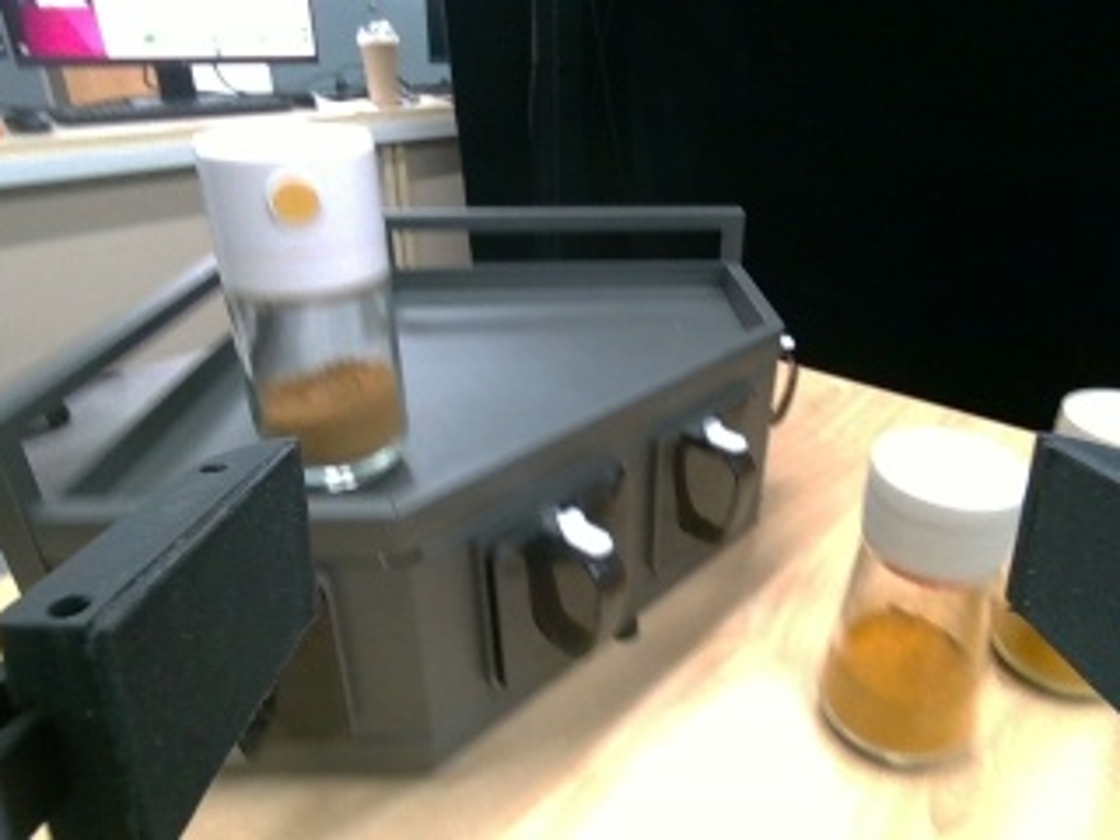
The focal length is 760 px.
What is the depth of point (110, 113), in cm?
142.9
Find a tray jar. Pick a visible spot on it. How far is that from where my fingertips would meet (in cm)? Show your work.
Where the fingertips would meet: pixel (647, 464), depth ~ 11.2 cm
Tray jar: pixel (309, 299), depth ~ 26.3 cm
Ahead = object depth - fingertip depth = 26.3 - 11.2 = 15.1 cm
Right of the fingertips ~ -10.3 cm
Down from the fingertips ~ -4.8 cm
Straight-line distance = sqrt(ahead**2 + right**2 + down**2) = sqrt(15.1**2 + (-10.3)**2 + (-4.8)**2) = 18.9 cm
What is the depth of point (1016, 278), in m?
1.012
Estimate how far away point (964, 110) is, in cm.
101.2
